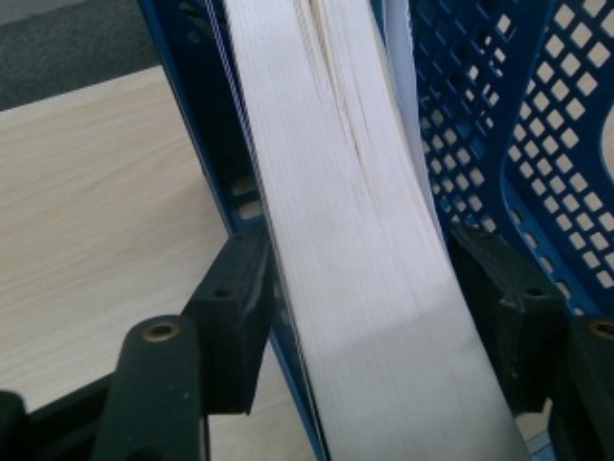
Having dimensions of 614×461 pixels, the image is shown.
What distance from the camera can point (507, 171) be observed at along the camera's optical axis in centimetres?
36.3

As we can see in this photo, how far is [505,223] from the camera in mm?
270

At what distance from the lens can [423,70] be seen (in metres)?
0.293

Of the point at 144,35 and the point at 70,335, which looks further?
the point at 144,35

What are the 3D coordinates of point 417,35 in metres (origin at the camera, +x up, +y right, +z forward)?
(0.134, 0.076, 0.283)

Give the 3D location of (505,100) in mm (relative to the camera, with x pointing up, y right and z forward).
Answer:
(73, 112, 229)

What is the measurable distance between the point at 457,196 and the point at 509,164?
0.288ft

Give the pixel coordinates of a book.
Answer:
(346, 239)

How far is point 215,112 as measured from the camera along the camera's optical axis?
274 millimetres

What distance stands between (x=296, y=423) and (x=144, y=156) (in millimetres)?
257

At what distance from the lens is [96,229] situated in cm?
34.5

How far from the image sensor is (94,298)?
323 mm

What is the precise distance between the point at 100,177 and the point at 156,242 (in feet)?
0.270

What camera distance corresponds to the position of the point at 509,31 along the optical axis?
212mm

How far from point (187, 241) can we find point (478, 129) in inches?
9.22

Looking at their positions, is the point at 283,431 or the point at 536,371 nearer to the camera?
the point at 536,371

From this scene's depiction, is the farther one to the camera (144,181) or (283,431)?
(144,181)

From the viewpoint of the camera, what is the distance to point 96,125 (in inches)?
15.21
